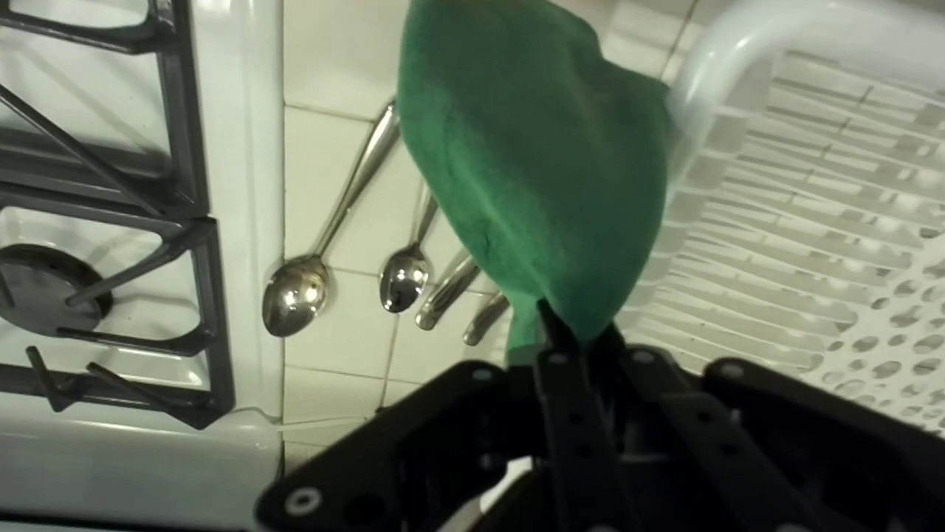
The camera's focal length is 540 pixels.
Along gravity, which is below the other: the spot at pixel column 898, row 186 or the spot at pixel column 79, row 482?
The spot at pixel column 898, row 186
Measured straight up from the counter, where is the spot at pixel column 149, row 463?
Roughly 1.5 cm
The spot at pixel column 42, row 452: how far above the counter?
Roughly 1.6 cm
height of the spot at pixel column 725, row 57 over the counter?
Roughly 10.9 cm
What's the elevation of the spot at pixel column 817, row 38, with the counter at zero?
Roughly 11.2 cm
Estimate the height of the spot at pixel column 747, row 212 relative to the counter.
Roughly 0.0 cm
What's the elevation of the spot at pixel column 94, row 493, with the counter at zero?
Roughly 3.8 cm
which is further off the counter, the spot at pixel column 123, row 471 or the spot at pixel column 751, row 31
The spot at pixel column 751, row 31
